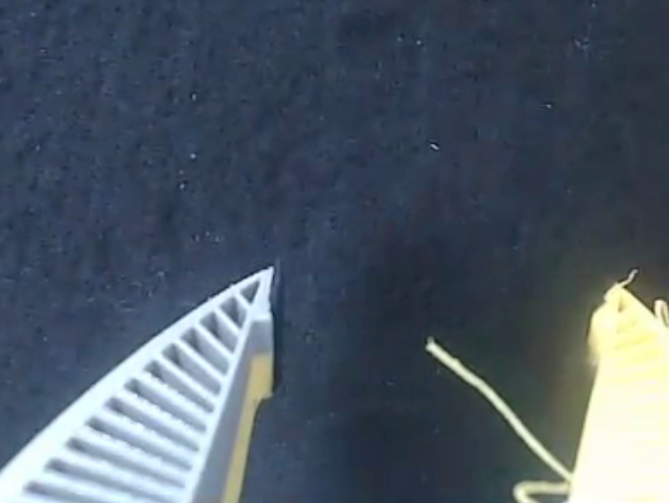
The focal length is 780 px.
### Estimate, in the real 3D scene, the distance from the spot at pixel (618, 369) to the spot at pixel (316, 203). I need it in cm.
Roughly 7.3 cm

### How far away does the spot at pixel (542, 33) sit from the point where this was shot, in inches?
Roughly 6.6 in

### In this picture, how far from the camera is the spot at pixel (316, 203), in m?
Roughly 0.164 m

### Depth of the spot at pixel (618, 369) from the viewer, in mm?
Roughly 113 mm

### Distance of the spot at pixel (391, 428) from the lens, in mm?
Roughly 156 mm

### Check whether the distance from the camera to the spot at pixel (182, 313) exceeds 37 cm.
No

